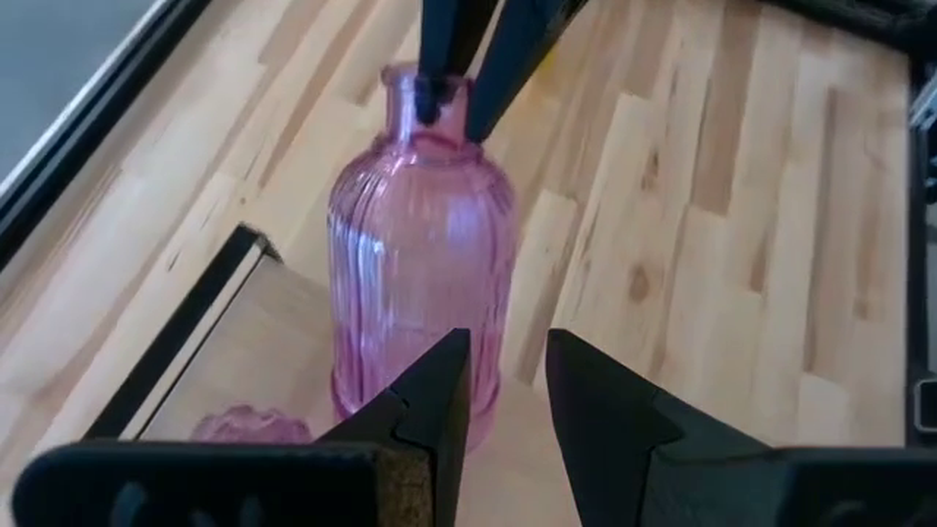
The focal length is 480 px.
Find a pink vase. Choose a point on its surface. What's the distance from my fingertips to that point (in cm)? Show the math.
Where the fingertips would meet: at (515, 350), depth ≈ 11.0 cm
Pink vase: at (420, 202), depth ≈ 12.9 cm
Ahead = object depth - fingertip depth = 12.9 - 11.0 = 1.9 cm
Right of the fingertips ≈ -2.4 cm
Down from the fingertips ≈ -3.7 cm
Total distance = √(ahead² + right² + down²) = √(1.9² + (-2.4)² + (-3.7)²) = 4.8 cm
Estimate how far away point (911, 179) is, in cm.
49.6
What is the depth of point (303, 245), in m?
0.389
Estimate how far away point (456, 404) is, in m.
0.072
